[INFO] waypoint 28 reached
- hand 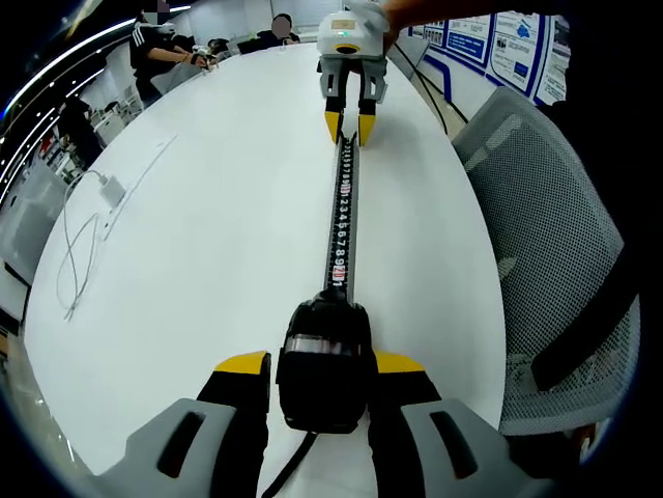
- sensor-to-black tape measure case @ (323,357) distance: 0.086 metres
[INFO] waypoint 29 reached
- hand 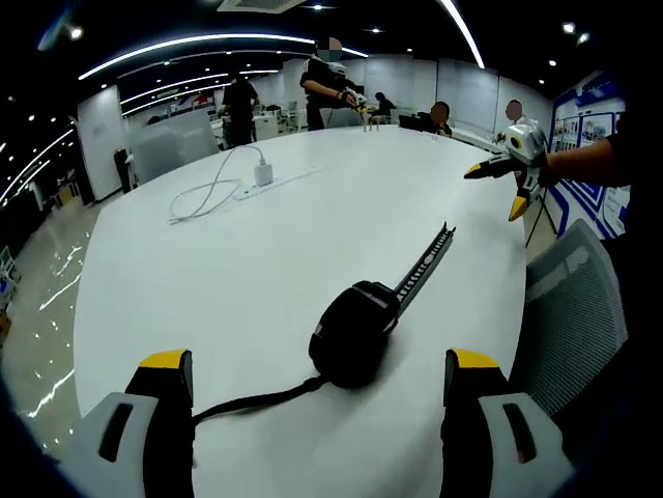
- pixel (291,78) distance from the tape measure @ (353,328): 6.640 metres
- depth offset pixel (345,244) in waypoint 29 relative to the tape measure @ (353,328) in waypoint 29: 0.199 metres
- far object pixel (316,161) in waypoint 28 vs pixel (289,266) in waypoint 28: Pixel (316,161) in waypoint 28
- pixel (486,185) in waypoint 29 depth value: 0.622 metres
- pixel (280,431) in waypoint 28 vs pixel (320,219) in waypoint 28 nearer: Pixel (280,431) in waypoint 28
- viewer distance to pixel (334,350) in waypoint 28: 0.088 metres
